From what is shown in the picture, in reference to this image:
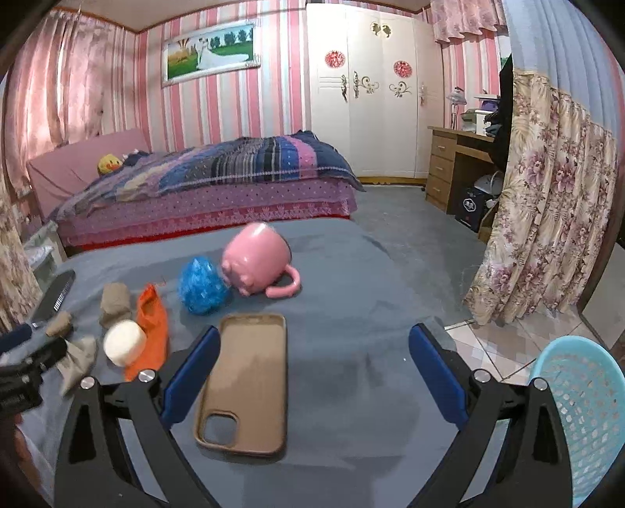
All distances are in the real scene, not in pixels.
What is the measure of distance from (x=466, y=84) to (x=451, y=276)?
2153 mm

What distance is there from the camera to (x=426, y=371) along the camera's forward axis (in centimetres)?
8.5

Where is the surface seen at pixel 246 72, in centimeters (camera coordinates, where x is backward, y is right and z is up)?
(-221.3, -81.6, 224.5)

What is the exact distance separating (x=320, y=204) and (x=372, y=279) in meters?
0.90

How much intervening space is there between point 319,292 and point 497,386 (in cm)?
24.5

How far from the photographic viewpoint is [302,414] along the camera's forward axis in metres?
0.17

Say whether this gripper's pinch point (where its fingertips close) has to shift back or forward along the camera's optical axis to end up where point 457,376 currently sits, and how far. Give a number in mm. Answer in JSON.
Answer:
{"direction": "back", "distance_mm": 64}

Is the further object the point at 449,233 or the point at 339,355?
the point at 449,233

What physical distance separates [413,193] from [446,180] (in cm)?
55.6

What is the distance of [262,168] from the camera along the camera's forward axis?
1.07 meters

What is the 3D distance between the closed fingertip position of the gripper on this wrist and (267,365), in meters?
0.11

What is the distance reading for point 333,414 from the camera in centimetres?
16.4

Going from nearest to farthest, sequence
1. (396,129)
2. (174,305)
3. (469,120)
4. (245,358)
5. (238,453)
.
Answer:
(238,453), (245,358), (174,305), (469,120), (396,129)

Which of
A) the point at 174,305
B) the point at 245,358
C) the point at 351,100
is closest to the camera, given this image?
the point at 245,358

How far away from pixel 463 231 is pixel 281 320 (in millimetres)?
1763

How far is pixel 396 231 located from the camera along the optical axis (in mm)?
1550

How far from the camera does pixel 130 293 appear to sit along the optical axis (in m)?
0.28

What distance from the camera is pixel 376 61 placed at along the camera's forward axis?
183.4 cm

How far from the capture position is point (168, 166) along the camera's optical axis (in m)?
1.28

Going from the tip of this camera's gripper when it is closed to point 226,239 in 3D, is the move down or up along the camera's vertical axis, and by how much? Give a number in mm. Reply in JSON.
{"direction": "up", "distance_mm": 67}

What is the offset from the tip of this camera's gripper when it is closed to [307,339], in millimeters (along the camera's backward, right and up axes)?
(-102, -7, -46)

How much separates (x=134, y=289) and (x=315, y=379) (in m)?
0.30

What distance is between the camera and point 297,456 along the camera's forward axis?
0.439 ft

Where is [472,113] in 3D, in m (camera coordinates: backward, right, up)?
(-1.526, 1.438, 1.289)

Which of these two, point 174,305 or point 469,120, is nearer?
point 174,305

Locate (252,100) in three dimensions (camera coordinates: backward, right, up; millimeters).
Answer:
(-2435, -739, 1907)

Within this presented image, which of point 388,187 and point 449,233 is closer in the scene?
point 449,233
